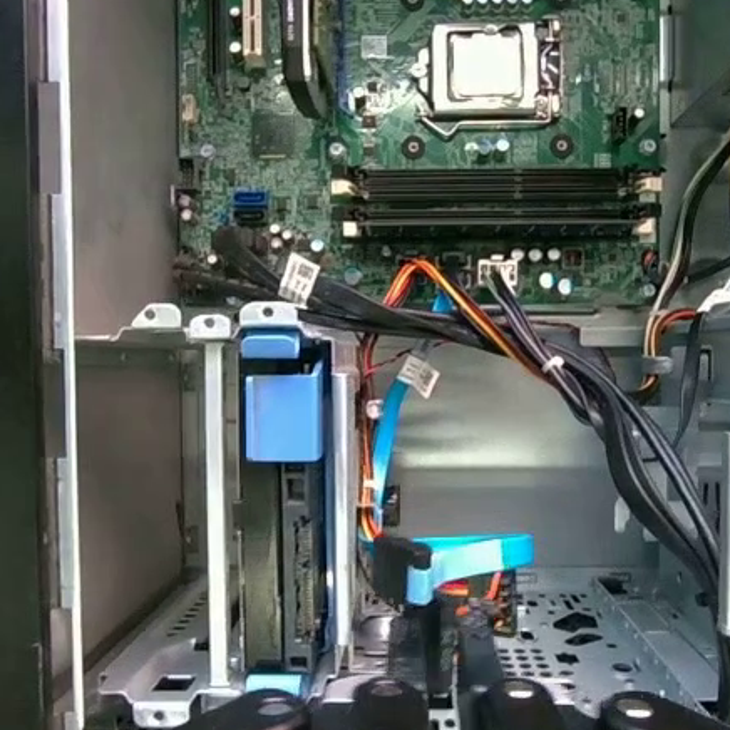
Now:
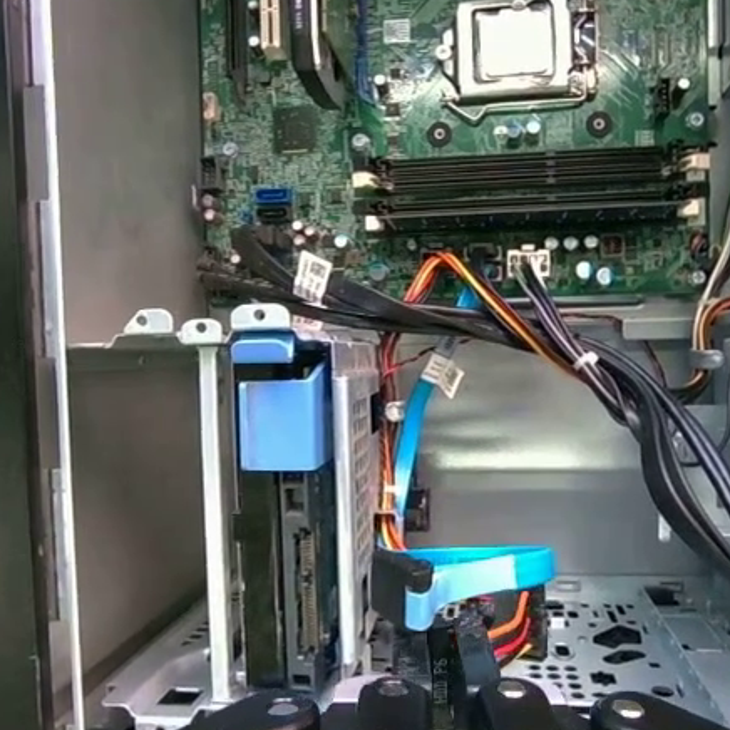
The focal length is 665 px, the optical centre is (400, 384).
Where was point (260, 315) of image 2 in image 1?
[268, 312]
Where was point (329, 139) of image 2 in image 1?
[306, 147]
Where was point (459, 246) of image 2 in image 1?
[431, 255]
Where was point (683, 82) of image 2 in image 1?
[639, 112]
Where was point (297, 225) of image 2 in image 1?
[274, 228]
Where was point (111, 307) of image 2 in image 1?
[100, 301]
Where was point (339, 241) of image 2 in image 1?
[315, 246]
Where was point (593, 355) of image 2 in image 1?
[559, 359]
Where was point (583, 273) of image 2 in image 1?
[546, 283]
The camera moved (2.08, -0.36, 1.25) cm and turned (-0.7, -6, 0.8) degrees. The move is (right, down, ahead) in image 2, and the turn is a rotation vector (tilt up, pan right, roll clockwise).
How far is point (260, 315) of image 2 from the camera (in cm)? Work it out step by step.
In image 1: (268, 312)
Lens distortion: small
With the camera's turn undone = (268, 312) rotated by (0.7, 6, -0.8) degrees = (338, 306)
Disparity in x = 338 − 260 = 78 px
Pixels from centre = 338 − 400 = -62 px
Depth = (focal length × move right − pixels from centre × move ahead) ÷ disparity = (665 × 2.08 − (-62) × 1.25) ÷ 78 = (1383.2 − (-77.5)) ÷ 78 = 1460.7 ÷ 78 = 18.7 cm
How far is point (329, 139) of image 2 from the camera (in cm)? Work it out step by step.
In image 1: (306, 147)
Lens distortion: small
With the camera's turn undone = (306, 147) rotated by (0.7, 6, -0.8) degrees = (373, 141)
Disparity in x = 373 − 329 = 44 px
Pixels from centre = 373 − 400 = -27 px
Depth = (focal length × move right − pixels from centre × move ahead) ÷ disparity = (665 × 2.08 − (-27) × 1.25) ÷ 44 = (1383.2 − (-33.75)) ÷ 44 = 1416.95 ÷ 44 = 32.2 cm
